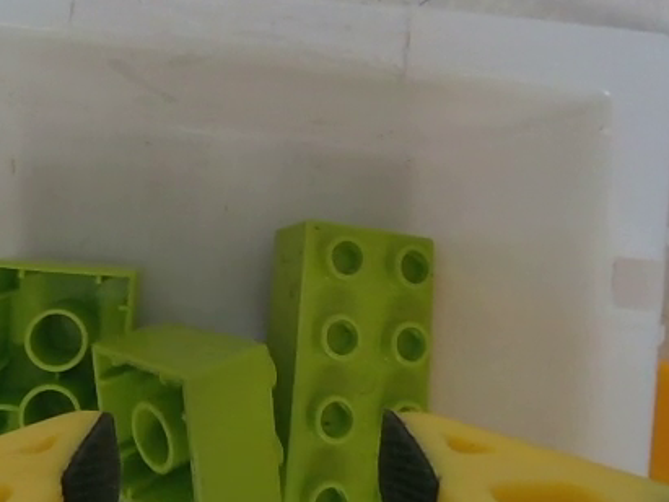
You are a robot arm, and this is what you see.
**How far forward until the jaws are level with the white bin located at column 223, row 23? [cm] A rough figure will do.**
2

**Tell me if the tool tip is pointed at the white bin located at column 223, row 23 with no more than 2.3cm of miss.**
nope

